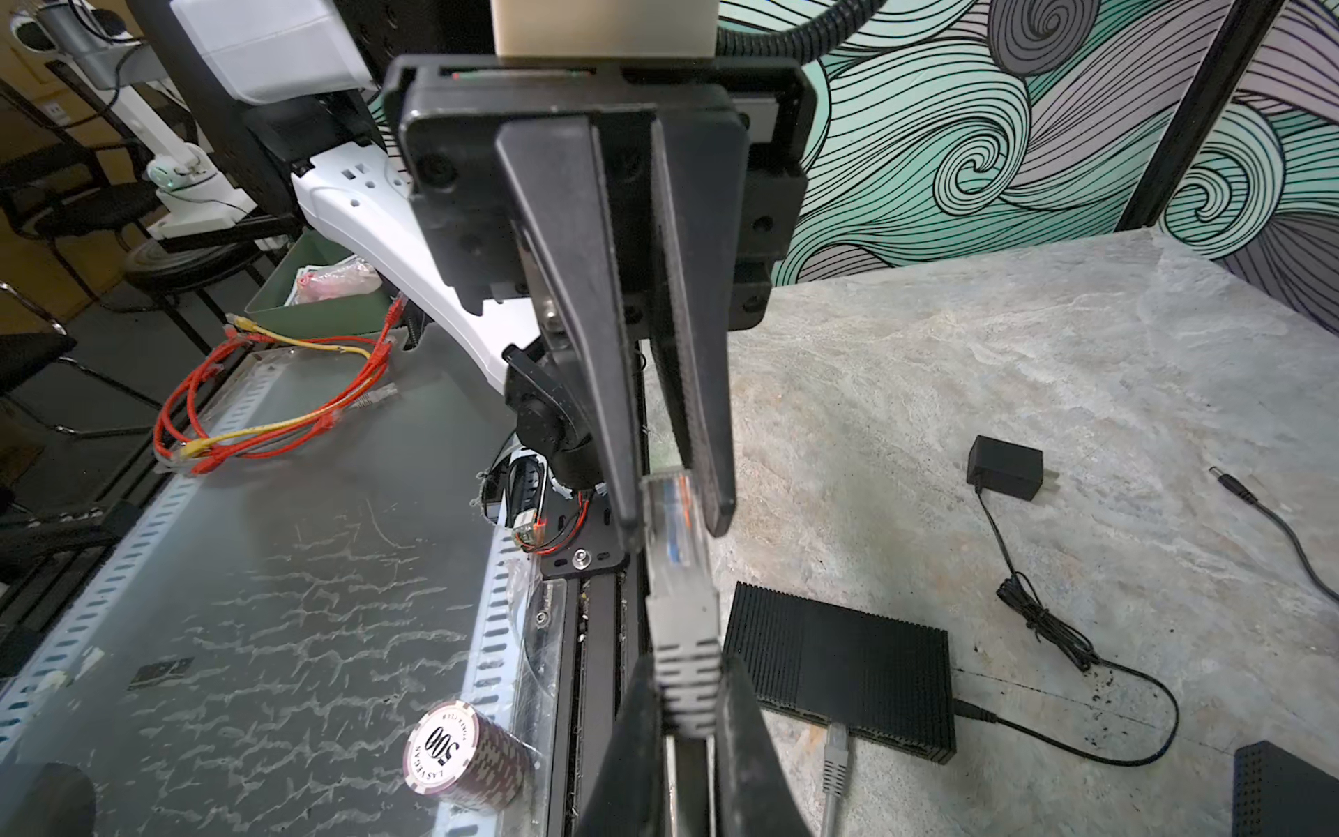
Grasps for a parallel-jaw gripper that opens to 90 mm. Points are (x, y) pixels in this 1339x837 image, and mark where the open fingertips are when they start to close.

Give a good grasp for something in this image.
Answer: [[953, 453], [1049, 502]]

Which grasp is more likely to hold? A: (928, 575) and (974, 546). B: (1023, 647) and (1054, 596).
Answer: B

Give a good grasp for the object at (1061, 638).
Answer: [[997, 621], [1045, 594]]

